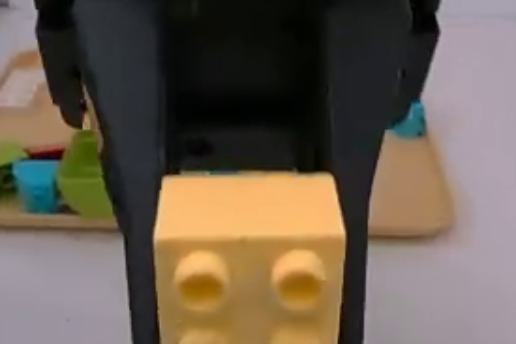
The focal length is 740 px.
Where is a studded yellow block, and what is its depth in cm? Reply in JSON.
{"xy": [248, 245], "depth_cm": 11.8}
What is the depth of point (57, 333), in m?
0.43
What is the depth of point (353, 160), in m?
0.15
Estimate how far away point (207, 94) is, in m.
0.20
